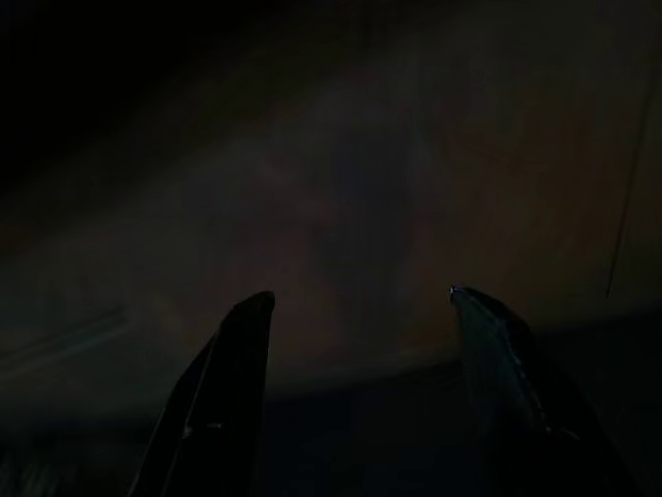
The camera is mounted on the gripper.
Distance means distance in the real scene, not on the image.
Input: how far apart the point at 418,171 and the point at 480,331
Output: 23.0 cm
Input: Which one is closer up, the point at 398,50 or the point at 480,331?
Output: the point at 480,331
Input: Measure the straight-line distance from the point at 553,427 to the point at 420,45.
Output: 20.6 cm
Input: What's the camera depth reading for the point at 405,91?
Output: 24.6 cm
